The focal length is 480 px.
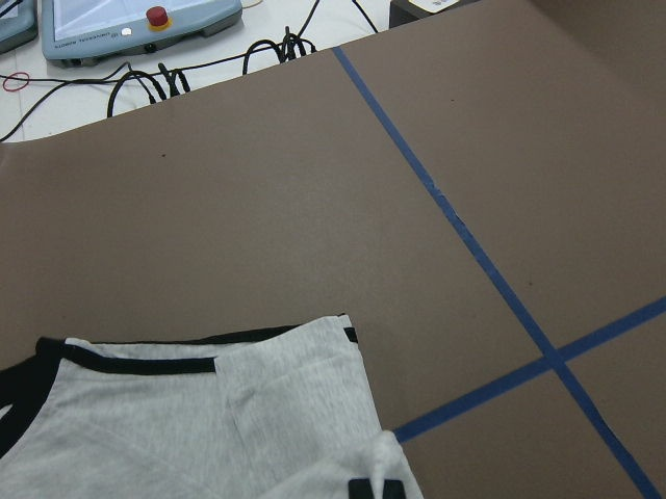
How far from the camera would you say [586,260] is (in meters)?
0.385

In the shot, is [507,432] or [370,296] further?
[370,296]

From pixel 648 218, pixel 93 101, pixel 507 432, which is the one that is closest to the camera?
pixel 507 432

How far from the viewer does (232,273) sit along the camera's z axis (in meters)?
0.395

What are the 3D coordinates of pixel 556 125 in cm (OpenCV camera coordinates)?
(21.5, -11.9, 46.6)

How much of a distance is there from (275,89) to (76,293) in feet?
0.923

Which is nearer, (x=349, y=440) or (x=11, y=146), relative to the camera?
(x=349, y=440)

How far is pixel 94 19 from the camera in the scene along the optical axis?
73.0 centimetres

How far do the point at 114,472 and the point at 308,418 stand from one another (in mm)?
133

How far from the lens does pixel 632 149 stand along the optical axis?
445mm

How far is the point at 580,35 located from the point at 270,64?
40.2 cm

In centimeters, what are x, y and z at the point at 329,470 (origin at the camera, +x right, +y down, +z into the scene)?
(-0.3, 13.4, 28.9)

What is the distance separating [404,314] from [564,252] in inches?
5.64

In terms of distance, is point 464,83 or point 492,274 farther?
point 464,83

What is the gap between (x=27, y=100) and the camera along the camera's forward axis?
685mm

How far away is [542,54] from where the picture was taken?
524mm

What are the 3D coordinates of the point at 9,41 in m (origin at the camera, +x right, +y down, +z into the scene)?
(-0.495, -0.317, 0.730)

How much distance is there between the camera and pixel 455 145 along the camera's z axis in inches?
18.08

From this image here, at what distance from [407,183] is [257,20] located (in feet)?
1.571

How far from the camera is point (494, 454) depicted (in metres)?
0.312

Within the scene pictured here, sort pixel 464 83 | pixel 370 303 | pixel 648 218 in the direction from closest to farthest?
pixel 370 303 → pixel 648 218 → pixel 464 83

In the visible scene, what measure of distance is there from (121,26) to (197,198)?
0.437 metres

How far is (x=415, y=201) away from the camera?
1.398 ft
